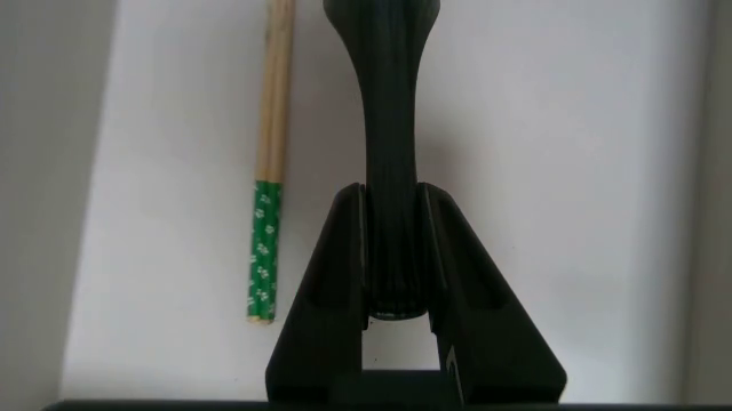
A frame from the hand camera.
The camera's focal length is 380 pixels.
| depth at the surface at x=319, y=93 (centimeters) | 22 |
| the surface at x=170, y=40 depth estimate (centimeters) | 22 |
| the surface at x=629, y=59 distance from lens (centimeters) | 20 |
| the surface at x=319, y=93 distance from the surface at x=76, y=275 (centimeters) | 17 |
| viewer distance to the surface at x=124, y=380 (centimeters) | 21 |
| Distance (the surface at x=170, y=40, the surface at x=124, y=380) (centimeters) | 20 |
